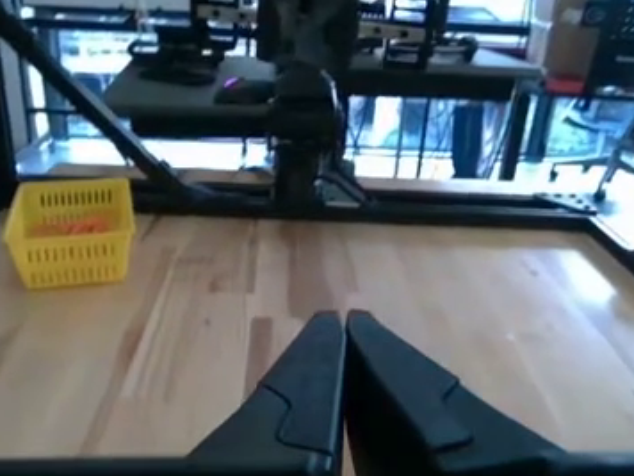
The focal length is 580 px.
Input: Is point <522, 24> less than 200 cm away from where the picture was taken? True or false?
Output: false
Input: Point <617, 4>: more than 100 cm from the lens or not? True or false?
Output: true
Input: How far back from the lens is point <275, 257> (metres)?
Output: 0.618 m
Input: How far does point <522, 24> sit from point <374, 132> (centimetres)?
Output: 95.9 cm
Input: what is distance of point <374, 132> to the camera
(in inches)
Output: 134.2 in
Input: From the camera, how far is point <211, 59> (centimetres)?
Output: 121.7 cm
